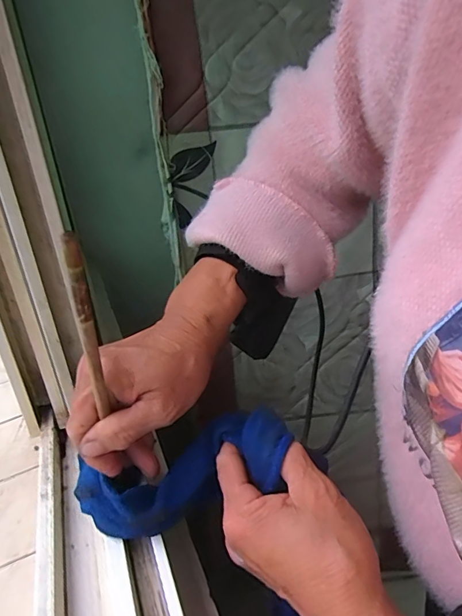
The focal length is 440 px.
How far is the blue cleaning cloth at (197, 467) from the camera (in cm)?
28.8
